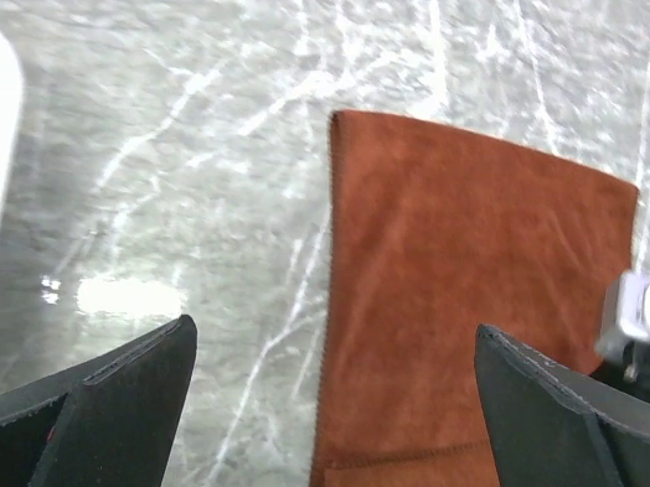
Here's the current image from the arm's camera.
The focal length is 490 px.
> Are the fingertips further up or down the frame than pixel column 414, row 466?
up
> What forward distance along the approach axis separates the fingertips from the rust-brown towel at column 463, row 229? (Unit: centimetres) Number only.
19.6
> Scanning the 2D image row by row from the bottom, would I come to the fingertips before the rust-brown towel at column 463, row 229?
yes
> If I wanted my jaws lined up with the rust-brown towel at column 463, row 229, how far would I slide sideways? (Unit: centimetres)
right: 9.1
